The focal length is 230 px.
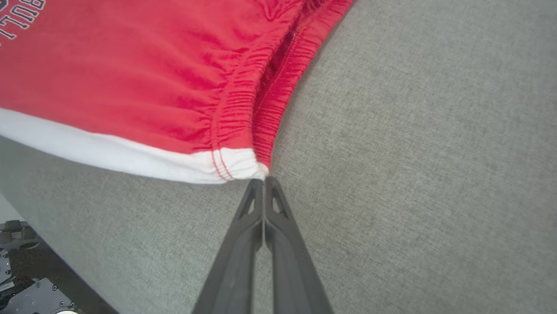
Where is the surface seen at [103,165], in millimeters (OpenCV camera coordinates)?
(-111, 5, 137)

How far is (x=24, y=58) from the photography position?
6.43 inches

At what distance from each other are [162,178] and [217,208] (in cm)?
3.8

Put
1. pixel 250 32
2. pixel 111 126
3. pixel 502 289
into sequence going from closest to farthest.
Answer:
1. pixel 502 289
2. pixel 111 126
3. pixel 250 32

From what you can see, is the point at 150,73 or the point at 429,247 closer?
the point at 429,247

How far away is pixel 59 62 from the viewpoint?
161 mm

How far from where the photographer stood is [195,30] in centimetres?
16.3

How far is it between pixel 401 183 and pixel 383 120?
39 millimetres

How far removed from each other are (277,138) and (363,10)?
0.12 m

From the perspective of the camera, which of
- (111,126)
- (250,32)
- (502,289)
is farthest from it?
(250,32)

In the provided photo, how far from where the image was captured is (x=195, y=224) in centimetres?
12.8

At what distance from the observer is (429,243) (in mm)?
115

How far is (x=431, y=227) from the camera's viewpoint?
11.7cm

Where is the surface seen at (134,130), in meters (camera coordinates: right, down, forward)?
(-0.087, -0.016, 0.136)

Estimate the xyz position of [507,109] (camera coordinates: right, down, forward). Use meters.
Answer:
(0.139, -0.029, 0.138)

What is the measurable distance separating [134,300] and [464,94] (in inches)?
9.15

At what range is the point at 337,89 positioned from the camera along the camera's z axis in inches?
5.83

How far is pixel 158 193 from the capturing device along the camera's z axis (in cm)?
13.6

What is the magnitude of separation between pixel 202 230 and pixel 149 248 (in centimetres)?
3.5

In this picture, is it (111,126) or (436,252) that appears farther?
(111,126)

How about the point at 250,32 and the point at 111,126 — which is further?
the point at 250,32

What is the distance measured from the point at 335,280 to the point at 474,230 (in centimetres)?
7.8

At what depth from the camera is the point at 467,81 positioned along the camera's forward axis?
5.74 inches
